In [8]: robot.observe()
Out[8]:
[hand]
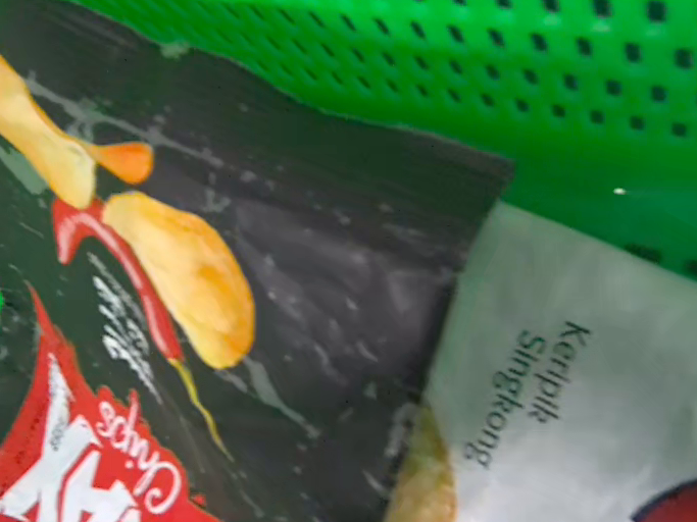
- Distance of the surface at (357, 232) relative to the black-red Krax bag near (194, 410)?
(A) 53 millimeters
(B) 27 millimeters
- (A)
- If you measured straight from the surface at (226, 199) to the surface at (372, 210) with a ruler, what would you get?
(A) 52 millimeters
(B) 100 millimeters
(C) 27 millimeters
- (C)
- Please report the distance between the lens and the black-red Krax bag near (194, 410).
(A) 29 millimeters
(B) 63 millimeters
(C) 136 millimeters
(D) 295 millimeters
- (C)
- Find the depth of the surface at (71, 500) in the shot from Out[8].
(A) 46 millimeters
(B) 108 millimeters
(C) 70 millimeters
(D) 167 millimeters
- (D)
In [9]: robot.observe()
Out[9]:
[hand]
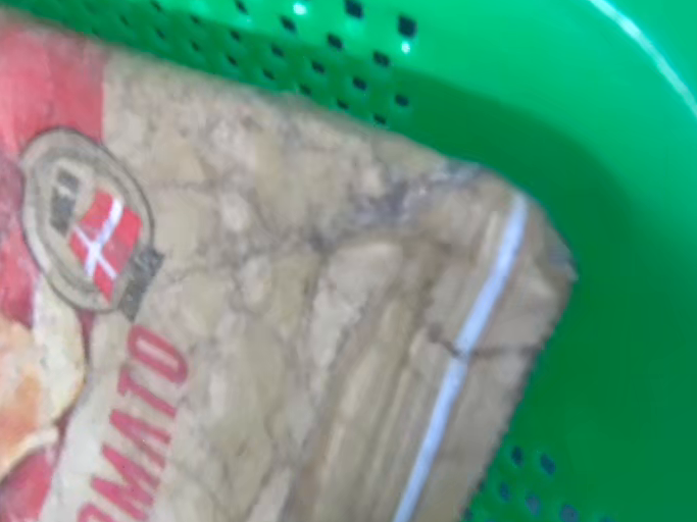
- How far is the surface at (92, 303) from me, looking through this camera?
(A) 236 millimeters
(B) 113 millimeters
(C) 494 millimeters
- (B)
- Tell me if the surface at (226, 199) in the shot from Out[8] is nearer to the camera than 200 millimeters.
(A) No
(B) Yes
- (B)
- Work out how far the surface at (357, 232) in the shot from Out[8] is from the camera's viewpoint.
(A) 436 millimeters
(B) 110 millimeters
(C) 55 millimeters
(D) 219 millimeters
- (B)
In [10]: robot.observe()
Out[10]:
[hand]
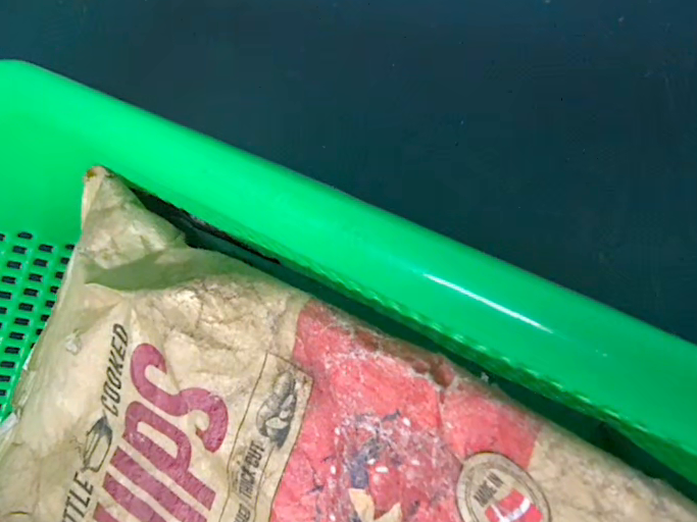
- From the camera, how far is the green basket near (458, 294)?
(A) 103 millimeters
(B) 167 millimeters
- (B)
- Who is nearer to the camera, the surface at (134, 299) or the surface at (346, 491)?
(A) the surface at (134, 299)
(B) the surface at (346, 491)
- (B)
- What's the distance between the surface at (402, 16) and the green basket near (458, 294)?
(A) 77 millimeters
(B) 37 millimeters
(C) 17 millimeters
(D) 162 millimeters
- (D)
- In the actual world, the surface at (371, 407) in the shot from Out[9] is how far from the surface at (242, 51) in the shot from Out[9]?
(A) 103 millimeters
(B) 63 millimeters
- (B)
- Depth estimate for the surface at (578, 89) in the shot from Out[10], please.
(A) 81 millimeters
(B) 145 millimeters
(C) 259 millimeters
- (C)
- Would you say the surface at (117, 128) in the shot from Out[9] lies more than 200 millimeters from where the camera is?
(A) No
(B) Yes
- (A)
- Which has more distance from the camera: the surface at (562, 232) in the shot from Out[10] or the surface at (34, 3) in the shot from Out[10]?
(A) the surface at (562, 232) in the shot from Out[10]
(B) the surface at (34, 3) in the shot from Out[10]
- (B)
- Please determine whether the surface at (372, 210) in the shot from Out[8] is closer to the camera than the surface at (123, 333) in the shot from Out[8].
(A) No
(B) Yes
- (B)
